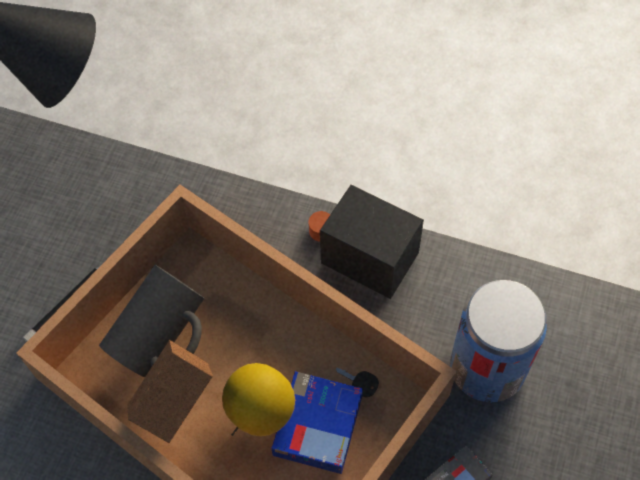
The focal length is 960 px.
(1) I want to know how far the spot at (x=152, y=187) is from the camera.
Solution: Maybe 119.2 centimetres.
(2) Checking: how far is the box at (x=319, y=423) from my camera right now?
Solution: That's 101.0 centimetres.
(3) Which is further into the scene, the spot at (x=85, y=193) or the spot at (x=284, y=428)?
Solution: I think the spot at (x=85, y=193).
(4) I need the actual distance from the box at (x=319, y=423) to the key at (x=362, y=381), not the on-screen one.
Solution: Looks like 7.7 centimetres.
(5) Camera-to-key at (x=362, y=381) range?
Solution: 105.8 centimetres or so.
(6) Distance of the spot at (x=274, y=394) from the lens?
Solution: Estimated at 96.2 centimetres.
